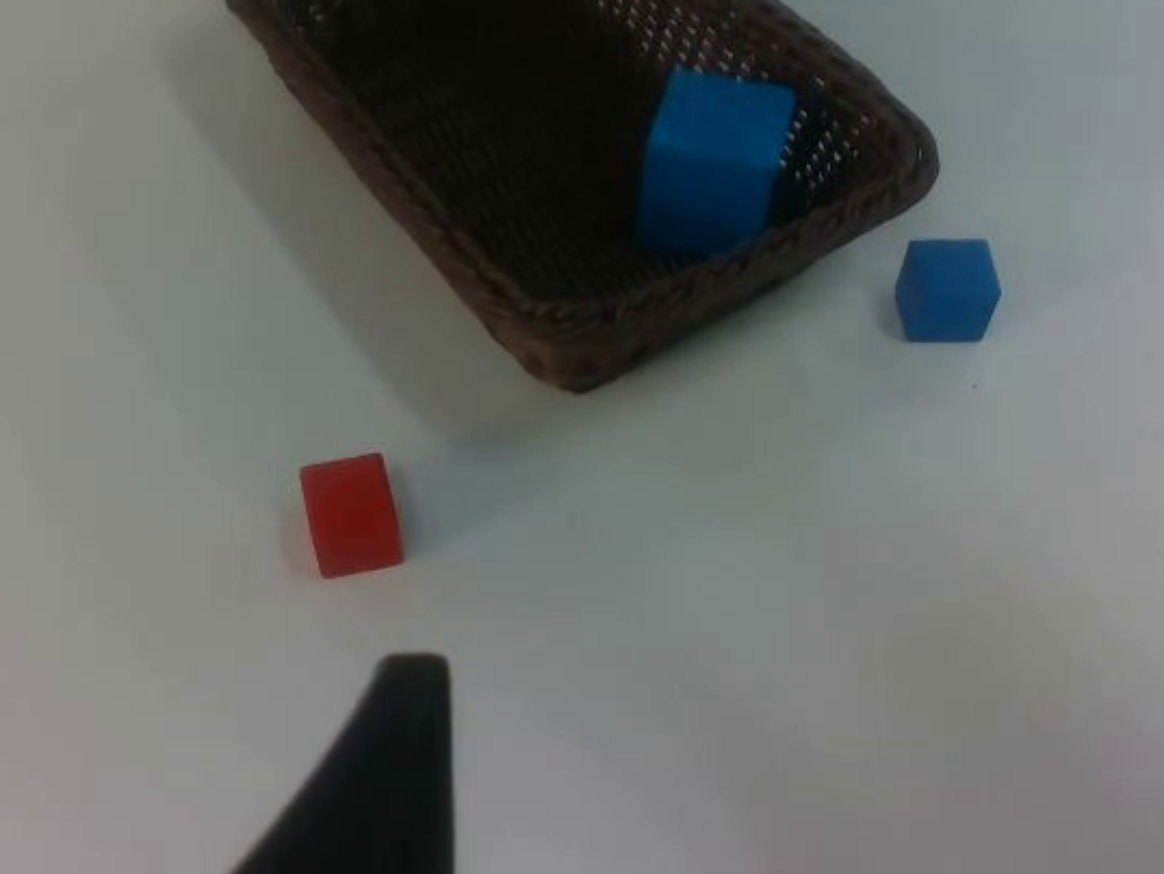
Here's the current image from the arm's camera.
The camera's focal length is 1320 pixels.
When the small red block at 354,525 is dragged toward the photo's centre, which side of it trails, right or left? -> left
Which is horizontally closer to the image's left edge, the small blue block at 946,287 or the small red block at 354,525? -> the small red block
